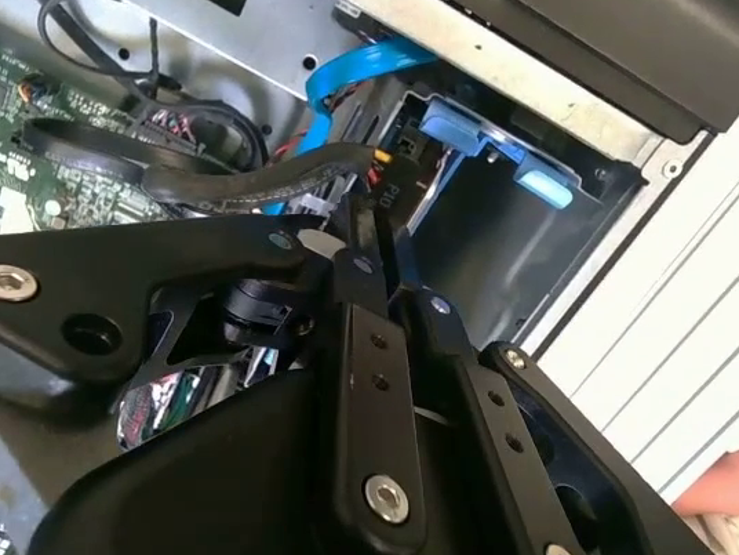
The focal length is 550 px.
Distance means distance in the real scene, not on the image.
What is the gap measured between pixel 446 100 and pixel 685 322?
28.6 cm

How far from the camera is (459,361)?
106 millimetres

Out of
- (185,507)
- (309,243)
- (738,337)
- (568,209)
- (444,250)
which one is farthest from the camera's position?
(738,337)

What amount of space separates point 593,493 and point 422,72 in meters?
0.109

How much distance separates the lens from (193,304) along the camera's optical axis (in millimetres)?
94

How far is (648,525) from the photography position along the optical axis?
0.289 ft

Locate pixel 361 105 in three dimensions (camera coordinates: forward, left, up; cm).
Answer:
(18.1, 0.3, 5.8)

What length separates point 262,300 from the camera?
10.6cm

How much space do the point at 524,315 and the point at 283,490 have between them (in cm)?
12.6

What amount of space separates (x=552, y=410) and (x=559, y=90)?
7.8 centimetres

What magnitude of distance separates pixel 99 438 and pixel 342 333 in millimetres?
41

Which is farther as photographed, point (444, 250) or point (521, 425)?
point (444, 250)

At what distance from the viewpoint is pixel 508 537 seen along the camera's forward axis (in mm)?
72

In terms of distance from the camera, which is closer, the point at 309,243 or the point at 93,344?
the point at 93,344

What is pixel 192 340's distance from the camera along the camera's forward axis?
0.334ft

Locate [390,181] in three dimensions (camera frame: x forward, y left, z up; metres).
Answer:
(0.160, -0.006, 0.028)

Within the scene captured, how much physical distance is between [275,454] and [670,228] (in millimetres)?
321

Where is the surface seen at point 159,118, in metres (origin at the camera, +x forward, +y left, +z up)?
(0.275, 0.109, 0.082)

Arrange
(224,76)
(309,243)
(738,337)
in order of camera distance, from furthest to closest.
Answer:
(738,337), (224,76), (309,243)

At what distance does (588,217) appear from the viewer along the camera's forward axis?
16.6 centimetres

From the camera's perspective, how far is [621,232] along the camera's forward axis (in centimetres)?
15.4

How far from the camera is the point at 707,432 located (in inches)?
15.83

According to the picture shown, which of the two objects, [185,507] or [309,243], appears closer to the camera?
[185,507]
